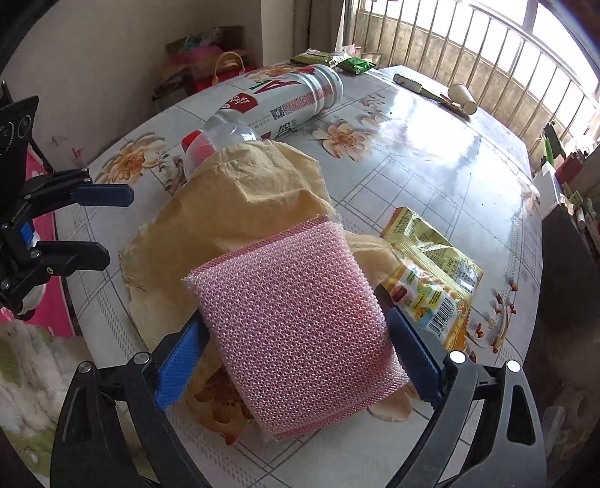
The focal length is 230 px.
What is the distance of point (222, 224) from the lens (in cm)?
13.5

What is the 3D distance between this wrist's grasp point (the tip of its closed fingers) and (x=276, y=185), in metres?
0.08

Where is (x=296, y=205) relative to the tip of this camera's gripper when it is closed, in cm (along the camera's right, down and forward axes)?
(-0.2, -6.2, 0.6)

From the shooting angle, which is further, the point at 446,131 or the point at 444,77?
the point at 444,77

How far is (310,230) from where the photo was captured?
0.352ft

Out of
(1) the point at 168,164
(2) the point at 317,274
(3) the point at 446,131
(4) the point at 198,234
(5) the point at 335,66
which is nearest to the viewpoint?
(2) the point at 317,274

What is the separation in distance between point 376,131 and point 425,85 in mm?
504

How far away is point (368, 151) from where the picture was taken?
0.24 m

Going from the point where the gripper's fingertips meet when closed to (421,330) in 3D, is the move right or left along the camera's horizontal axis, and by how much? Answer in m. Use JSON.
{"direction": "right", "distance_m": 0.050}

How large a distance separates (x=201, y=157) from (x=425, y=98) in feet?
1.61

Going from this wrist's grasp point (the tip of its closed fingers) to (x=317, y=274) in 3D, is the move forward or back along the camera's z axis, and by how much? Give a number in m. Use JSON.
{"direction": "back", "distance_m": 0.028}

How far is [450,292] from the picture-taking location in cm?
14.0

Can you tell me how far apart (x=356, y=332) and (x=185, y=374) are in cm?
7.6

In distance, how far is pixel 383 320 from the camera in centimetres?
9.9

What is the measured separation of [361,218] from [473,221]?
135 millimetres

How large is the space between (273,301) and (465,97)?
2.357 feet

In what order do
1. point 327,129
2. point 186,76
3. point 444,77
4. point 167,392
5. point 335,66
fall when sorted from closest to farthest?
point 167,392
point 327,129
point 335,66
point 186,76
point 444,77

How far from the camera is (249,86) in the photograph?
1.043ft

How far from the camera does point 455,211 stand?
0.662 ft

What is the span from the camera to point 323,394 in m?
0.09

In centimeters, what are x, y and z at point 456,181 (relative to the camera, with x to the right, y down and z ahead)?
(19.4, -8.2, 22.6)

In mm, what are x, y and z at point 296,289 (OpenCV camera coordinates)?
(-1, 18, 99)

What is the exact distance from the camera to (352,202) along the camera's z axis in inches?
7.92

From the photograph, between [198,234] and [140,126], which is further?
[140,126]

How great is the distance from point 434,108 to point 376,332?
44.9 cm

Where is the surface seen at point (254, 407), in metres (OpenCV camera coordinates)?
(-0.020, 0.072, 0.085)

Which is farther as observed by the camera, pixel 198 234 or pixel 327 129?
pixel 327 129
